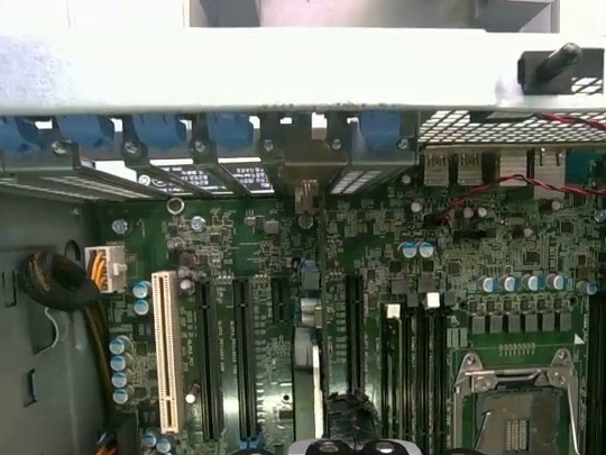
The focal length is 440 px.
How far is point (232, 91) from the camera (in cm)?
9.1
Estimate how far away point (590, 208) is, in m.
0.25
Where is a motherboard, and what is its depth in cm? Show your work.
Location: (257, 309)
Edges: (112, 339), (590, 322)
Size in the image = √((590 - 112)² + (339 - 322)²) = 478 px
Physical size ≈ 27.2 cm
Depth = focal length · physical size / size in the image = 440 · 27.2 / 478 = 25.0 cm
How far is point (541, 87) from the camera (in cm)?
9.6
